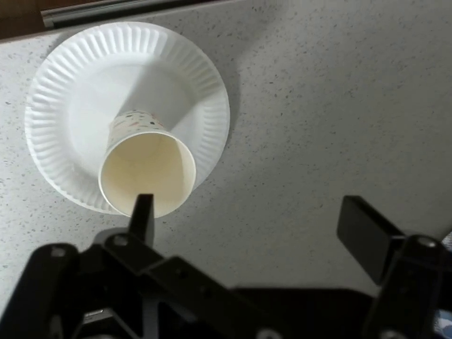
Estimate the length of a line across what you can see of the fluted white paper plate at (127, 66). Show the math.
Physical span ≈ 21.9 cm
Opposite edges: (28, 145), (222, 81)
Span in the image = √((222 − 28)² + (145 − 81)²) = 204 px
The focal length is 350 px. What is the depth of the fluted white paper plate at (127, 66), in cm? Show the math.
Depth = focal length × physical span ÷ span in the image = 350 × 21.9 ÷ 204 = 37.6 cm
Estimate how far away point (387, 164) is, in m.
0.525
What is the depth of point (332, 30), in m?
0.403
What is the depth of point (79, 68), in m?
0.350
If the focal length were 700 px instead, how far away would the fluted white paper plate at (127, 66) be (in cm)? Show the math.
Depth = focal length × physical span ÷ span in the image = 700 × 21.9 ÷ 204 = 75.1 cm
